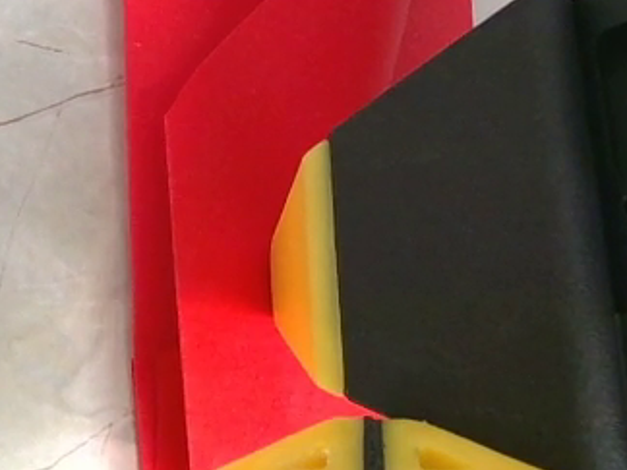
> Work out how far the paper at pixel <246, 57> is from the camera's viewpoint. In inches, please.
5.5 in
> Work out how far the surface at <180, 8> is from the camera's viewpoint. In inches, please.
5.3 in
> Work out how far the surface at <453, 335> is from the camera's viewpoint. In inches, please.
3.6 in
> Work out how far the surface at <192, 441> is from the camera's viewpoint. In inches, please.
5.4 in
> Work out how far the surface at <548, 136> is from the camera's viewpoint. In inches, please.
3.4 in
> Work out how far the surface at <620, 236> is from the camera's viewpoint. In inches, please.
3.4 in
